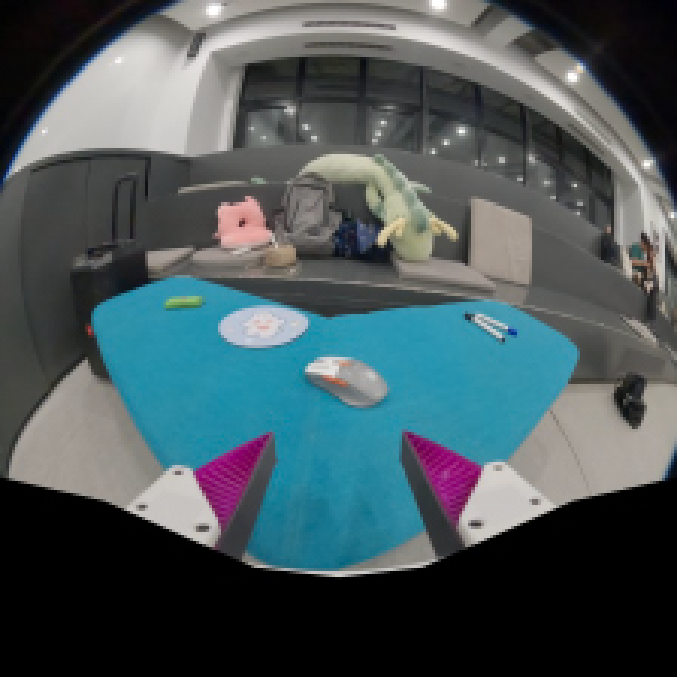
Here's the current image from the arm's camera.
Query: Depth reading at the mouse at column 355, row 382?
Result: That's 353 mm.
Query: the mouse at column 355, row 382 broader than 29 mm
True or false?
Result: True
